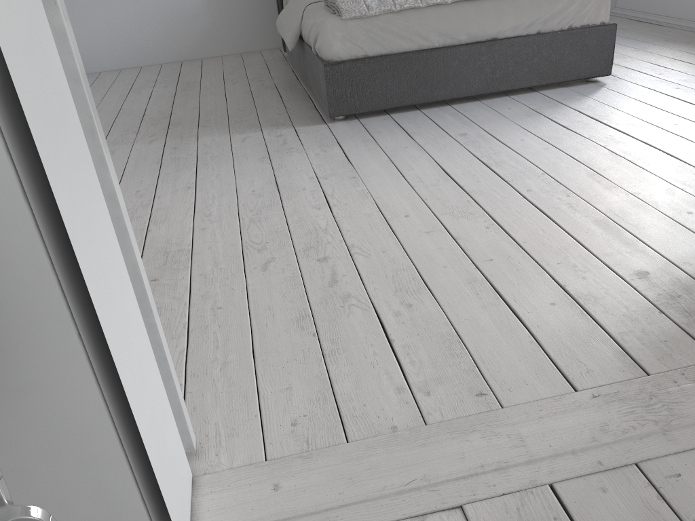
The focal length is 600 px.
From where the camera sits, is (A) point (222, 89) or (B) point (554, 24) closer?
(B) point (554, 24)

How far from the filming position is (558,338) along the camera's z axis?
4.90ft

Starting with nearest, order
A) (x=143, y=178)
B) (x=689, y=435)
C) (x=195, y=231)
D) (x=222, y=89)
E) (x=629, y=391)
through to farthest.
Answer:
(x=689, y=435) → (x=629, y=391) → (x=195, y=231) → (x=143, y=178) → (x=222, y=89)

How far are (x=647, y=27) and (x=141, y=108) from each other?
3.85 m

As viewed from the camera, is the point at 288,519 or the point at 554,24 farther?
the point at 554,24

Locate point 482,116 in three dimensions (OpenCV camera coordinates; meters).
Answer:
(0.70, -0.74, 3.12)

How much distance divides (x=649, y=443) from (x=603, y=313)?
443 mm

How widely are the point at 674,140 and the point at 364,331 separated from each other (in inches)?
71.3

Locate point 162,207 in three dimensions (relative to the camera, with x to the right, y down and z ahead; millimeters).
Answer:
(-752, -205, 2449)

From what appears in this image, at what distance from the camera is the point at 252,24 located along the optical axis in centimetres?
529

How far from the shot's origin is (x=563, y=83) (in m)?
3.52

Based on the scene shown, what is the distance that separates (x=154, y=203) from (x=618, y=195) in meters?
1.80

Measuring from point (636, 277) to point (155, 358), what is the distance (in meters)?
1.32

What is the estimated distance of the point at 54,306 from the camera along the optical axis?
0.75 metres

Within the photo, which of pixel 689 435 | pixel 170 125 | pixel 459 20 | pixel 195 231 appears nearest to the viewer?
pixel 689 435

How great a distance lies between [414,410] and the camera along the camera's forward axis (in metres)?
1.33

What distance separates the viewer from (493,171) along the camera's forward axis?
2.47 meters

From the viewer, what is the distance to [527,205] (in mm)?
2160

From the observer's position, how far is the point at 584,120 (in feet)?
9.54

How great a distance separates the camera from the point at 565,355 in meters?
1.43

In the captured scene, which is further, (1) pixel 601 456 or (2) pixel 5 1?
(1) pixel 601 456

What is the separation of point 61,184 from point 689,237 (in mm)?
1802

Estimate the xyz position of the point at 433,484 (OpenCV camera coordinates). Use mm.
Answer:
(163, 430, 1142)
